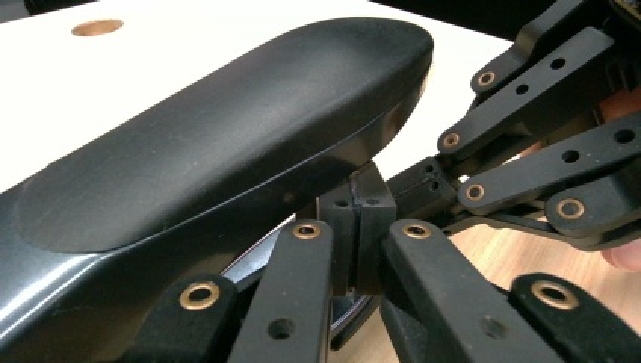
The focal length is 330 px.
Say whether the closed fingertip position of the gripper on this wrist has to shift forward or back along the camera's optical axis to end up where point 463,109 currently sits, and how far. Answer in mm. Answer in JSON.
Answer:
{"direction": "forward", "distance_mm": 114}

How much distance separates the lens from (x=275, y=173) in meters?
0.073

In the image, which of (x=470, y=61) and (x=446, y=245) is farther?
(x=470, y=61)

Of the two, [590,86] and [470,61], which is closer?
[590,86]

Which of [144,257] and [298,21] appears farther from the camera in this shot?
[298,21]

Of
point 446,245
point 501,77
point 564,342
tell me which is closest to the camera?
point 564,342

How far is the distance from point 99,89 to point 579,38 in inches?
11.34

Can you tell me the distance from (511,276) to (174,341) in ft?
0.460

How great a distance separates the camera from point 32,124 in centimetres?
21.6

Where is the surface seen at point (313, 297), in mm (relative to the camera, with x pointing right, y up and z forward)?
(-1, -19, 54)

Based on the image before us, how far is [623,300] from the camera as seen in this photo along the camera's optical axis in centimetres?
13.4

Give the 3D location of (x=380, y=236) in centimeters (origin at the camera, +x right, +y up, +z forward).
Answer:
(1.5, -1.3, 8.1)

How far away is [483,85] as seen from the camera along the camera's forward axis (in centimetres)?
10.2

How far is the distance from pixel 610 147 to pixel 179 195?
93 mm

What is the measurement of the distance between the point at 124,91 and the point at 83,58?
0.080m

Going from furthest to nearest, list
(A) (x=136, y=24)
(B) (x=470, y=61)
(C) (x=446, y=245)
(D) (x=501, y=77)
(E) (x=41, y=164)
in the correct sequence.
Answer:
(A) (x=136, y=24), (B) (x=470, y=61), (E) (x=41, y=164), (D) (x=501, y=77), (C) (x=446, y=245)

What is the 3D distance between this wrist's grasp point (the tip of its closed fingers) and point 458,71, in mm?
204

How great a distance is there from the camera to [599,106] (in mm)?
91

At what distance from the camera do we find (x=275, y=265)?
2.42 inches

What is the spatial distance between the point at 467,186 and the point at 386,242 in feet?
0.117

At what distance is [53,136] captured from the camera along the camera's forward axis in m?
0.208

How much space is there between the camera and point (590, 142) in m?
0.074

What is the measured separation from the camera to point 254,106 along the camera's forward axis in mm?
78

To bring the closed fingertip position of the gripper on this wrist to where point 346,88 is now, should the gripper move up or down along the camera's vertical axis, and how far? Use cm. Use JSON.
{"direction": "up", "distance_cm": 2.3}

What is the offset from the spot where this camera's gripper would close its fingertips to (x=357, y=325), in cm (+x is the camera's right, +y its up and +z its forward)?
(0.4, -5.1, 0.8)

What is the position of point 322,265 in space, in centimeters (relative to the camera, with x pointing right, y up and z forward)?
(0.0, -1.6, 6.3)

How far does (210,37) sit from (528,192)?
1.023 ft
